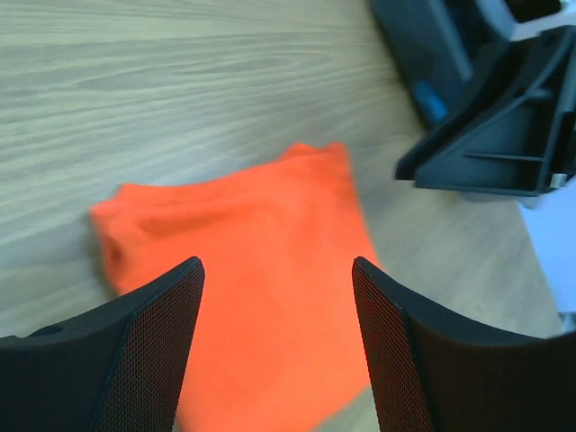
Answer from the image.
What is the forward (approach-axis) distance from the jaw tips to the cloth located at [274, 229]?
10.2 centimetres
